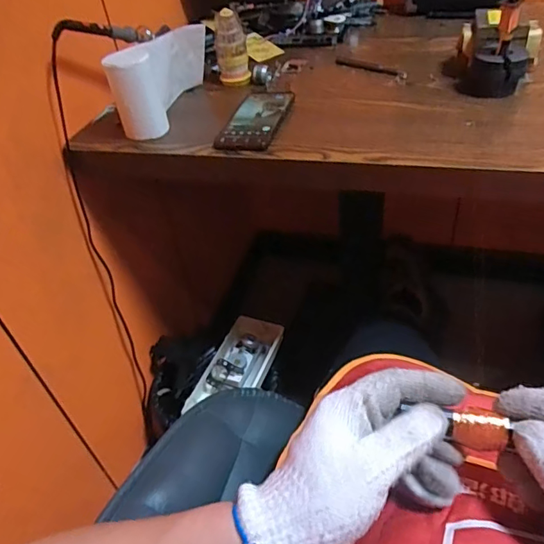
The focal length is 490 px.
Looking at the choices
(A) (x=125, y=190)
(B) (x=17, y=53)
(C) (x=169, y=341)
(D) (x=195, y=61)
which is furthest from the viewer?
(C) (x=169, y=341)

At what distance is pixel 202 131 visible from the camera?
0.68m

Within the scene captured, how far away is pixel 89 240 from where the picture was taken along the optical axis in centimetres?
74.4

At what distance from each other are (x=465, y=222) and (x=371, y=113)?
74.1 centimetres

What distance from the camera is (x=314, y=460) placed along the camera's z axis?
0.29 m

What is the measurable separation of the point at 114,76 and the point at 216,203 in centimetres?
58.2

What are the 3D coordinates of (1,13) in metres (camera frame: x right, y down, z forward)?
(-0.301, -0.288, 0.543)

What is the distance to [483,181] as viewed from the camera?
1216 mm

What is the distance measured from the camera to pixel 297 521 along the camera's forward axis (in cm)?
28.2

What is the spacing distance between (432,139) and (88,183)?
0.51 m

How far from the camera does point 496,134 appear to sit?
1.925 ft

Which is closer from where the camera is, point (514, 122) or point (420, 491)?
point (420, 491)

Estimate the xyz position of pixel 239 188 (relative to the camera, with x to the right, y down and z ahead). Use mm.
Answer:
(-83, -214, 1246)

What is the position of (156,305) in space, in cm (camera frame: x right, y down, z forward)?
(-25.2, 7.4, 106.3)

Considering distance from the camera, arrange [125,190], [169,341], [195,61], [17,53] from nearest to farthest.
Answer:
[17,53] → [195,61] → [125,190] → [169,341]

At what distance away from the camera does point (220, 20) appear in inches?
27.47

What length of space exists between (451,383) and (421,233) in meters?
1.09

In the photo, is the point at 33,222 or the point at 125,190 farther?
the point at 125,190

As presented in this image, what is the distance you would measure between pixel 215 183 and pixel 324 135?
22.49 inches

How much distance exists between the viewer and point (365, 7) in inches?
37.76

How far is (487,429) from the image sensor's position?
30.1 centimetres

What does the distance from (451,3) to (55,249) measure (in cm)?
80.6
